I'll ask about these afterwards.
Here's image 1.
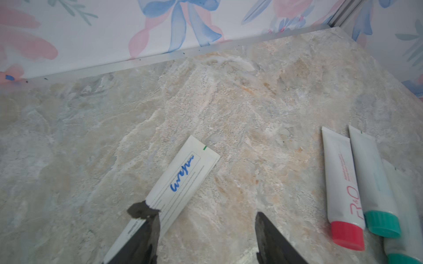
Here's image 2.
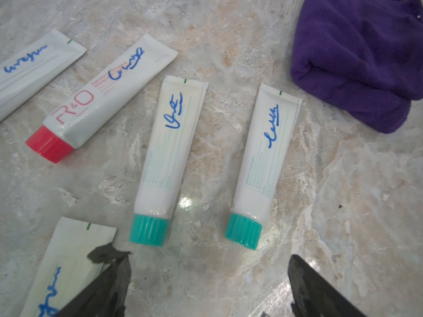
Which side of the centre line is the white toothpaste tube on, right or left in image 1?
Right
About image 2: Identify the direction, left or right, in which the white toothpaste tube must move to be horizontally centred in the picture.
Right
